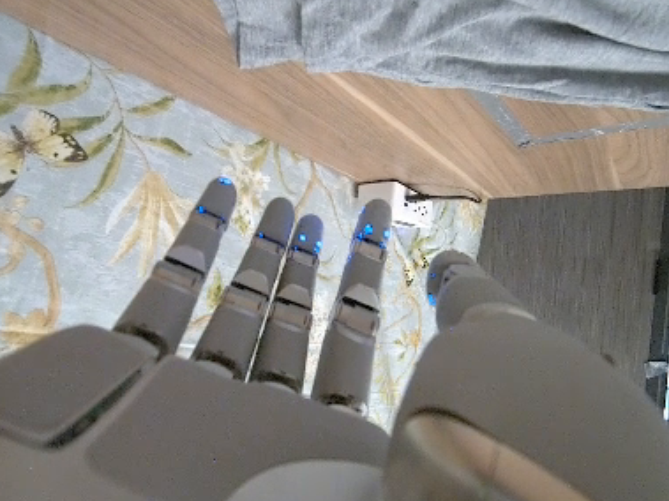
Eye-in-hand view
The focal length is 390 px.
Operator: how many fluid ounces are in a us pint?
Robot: 16 fluid ounces
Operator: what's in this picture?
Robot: a grey robot hand with blue lights on its fingers is held over a floral-patterned surface, next to a wood-grain surface with grey fabric on it.
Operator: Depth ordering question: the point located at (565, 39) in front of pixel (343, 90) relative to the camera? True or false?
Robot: true
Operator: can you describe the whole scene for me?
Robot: a grey robotic hand with its fingers spread reaches in from the bottom, with small blue lights glowing near the fingertips. behind it there's a pale blue surface printed with leaves, flowers and a butterfly, and a white box-shaped thing with a dark cord sits near the fingers. a wood-grain surface with some grey fabric on it runs along the top, and there's a dark grey area on the right.
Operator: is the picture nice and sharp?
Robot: not really, it's a bit soft and grainy, though the main shapes are still easy to make out.
